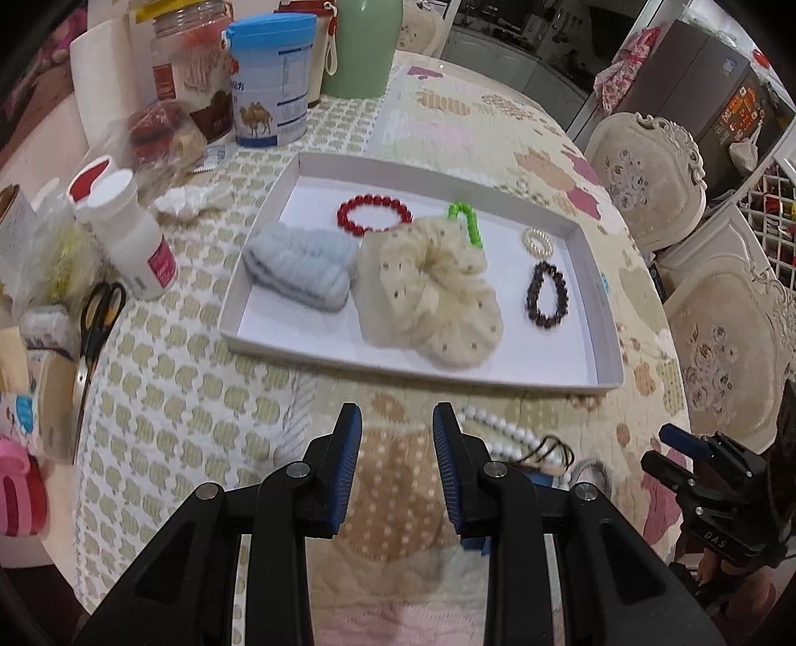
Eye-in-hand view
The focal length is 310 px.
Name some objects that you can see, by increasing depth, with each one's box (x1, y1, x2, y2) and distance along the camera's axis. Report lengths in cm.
- white pearl bracelet: [457, 405, 564, 467]; 20.6 cm
- cream scrunchie: [352, 218, 503, 368]; 21.3 cm
- red bead bracelet: [337, 194, 412, 237]; 26.0 cm
- dark brown bead bracelet: [526, 261, 568, 329]; 29.0 cm
- green bead bracelet: [448, 202, 483, 249]; 29.7 cm
- white pearl bracelet: [522, 228, 553, 260]; 31.4 cm

